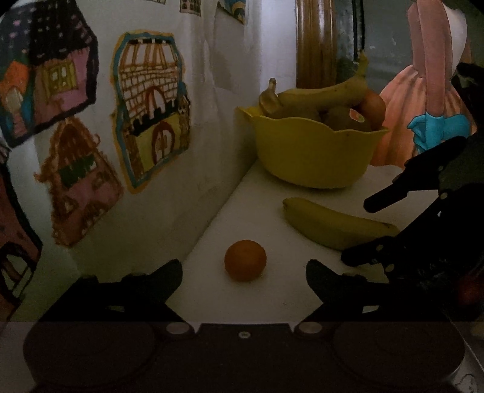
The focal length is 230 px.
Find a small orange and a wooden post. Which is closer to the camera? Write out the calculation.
Small orange: at (245, 260), depth: about 16.2 cm
Wooden post: at (316, 42), depth: about 30.6 cm
Comparison: 16.2 < 30.6
Closer: small orange
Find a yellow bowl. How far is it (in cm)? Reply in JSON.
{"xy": [314, 151], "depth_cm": 23.3}
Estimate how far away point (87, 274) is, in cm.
8.8
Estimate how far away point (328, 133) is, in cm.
21.0
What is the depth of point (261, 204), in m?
0.266
